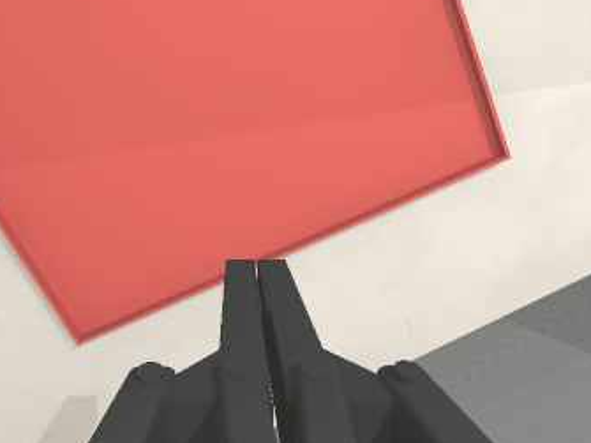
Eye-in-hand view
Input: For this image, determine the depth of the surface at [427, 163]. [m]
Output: approx. 0.317 m
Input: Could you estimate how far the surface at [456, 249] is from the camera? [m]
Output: approx. 0.347 m
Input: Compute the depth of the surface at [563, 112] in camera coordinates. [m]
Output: approx. 0.321 m
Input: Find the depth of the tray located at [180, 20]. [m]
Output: approx. 0.261 m
